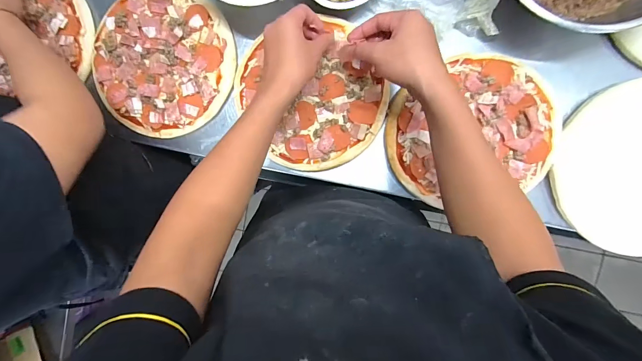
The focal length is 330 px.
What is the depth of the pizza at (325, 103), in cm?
52.1
